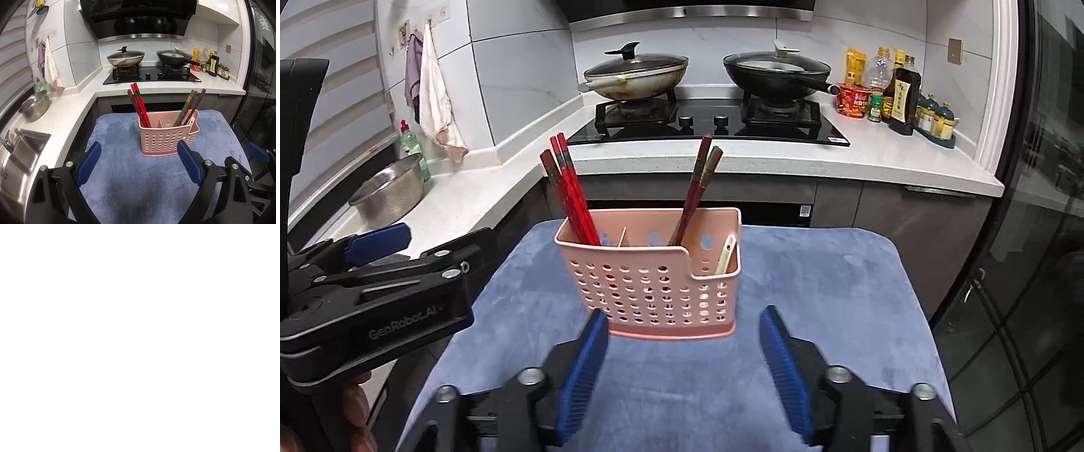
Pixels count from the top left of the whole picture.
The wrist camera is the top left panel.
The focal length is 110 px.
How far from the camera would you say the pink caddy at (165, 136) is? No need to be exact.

11 inches

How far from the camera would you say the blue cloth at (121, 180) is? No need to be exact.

11 inches

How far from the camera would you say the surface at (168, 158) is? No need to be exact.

13 inches

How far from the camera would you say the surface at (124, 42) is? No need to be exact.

37 inches

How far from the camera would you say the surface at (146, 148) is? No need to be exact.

13 inches

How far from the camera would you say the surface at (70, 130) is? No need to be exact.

15 inches

